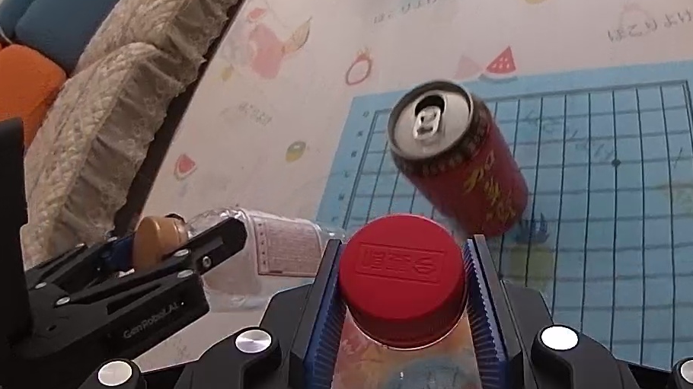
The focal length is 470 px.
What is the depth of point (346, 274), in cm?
10.3
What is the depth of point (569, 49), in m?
0.396
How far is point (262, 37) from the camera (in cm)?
66.2
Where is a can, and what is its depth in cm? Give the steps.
Pixel: (444, 136)
Opposite edges: (423, 195), (495, 125)
Size in the image = √((495 - 423)² + (195 - 125)²) = 100 px
Actual size ≈ 5.9 cm
Distance = focal length × actual size / size in the image = 470 × 5.9 / 100 = 27.7 cm
